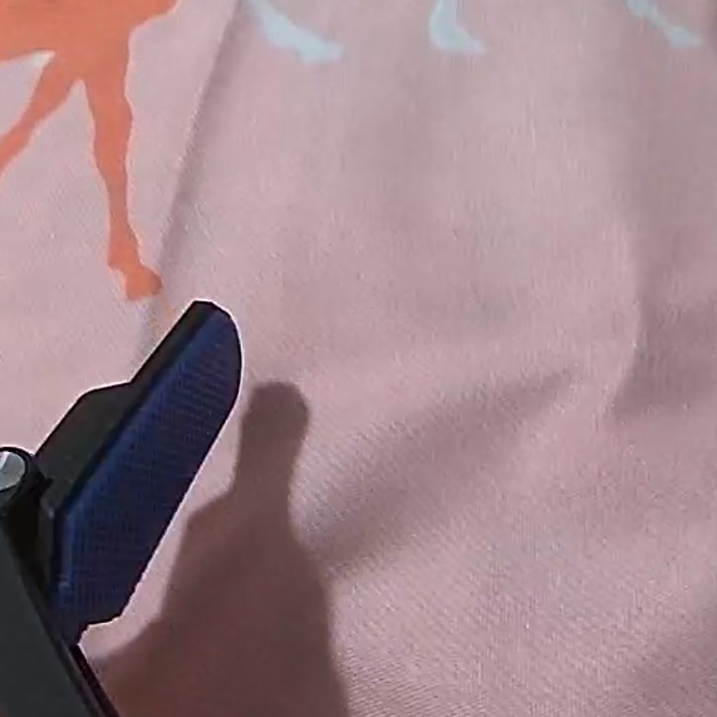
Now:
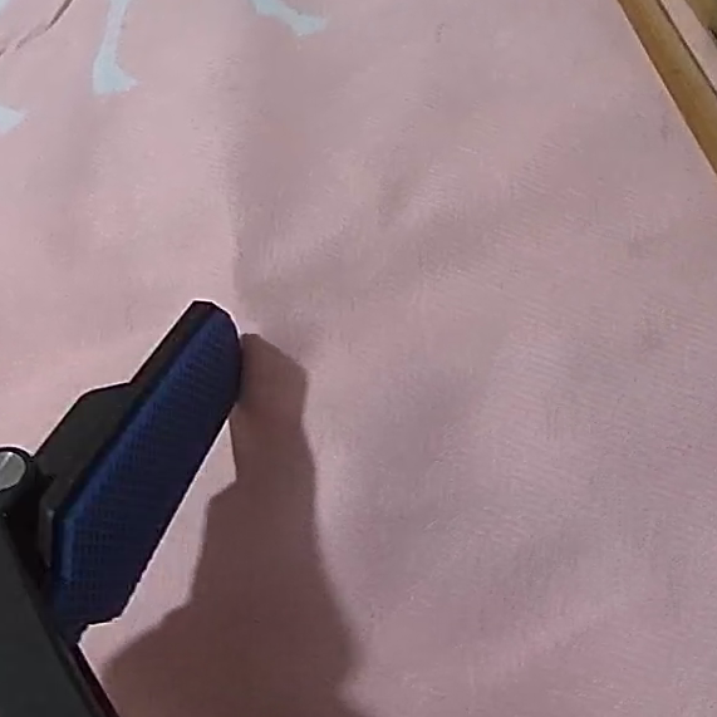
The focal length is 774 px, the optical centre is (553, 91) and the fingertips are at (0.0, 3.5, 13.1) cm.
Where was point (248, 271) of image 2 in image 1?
[653, 299]
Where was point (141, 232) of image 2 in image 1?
[502, 228]
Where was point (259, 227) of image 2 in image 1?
[658, 254]
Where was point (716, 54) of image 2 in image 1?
out of view
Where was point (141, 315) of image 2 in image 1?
[495, 324]
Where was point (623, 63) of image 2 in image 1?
out of view
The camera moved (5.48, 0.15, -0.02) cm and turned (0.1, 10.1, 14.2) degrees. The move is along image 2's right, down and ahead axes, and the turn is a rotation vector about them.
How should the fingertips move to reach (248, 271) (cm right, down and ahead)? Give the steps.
In image 1: (653, 299)
Lens distortion: too large to triangulate
Depth ≈ 12.9 cm
Right of the camera ≈ -5.5 cm
Down from the camera ≈ 3.2 cm
From the fingertips = (right, down, depth) - fingertips = (-5.5, 3.2, 12.9) - (0.0, 3.5, 13.1) = (-5.5, -0.3, -0.2) cm
Between the fingers? no
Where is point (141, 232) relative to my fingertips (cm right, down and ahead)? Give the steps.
In image 1: (502, 228)
Lens distortion: too large to triangulate
Depth ≈ 13.7 cm
Right of the camera ≈ -8.2 cm
Down from the camera ≈ 2.8 cm
From the fingertips = (right, down, depth) - fingertips = (-8.2, 2.8, 13.7) - (0.0, 3.5, 13.1) = (-8.2, -0.7, 0.6) cm
Between the fingers? no
